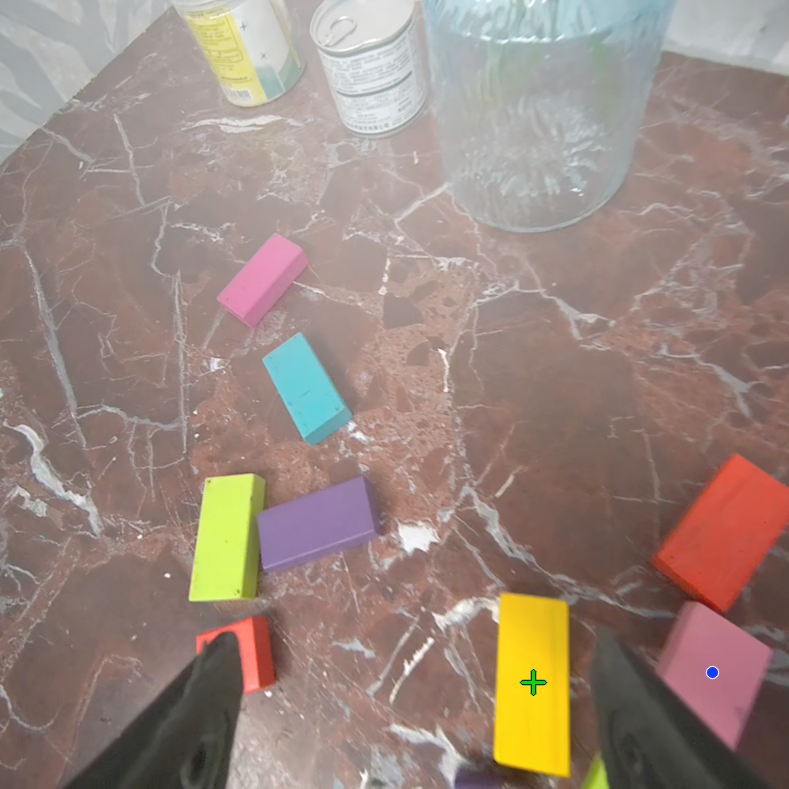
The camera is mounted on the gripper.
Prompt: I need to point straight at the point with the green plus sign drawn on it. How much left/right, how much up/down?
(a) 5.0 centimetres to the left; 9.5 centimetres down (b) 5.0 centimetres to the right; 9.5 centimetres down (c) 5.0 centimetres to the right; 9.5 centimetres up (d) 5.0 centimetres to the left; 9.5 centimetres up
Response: (b)

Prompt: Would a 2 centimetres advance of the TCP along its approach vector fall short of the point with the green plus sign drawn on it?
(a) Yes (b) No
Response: (a)

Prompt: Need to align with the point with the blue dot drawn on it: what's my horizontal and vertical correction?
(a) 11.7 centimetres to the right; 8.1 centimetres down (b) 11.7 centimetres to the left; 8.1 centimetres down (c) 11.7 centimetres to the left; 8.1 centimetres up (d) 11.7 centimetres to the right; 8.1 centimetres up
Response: (a)

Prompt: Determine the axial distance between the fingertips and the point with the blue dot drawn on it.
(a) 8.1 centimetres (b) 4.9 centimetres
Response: (b)

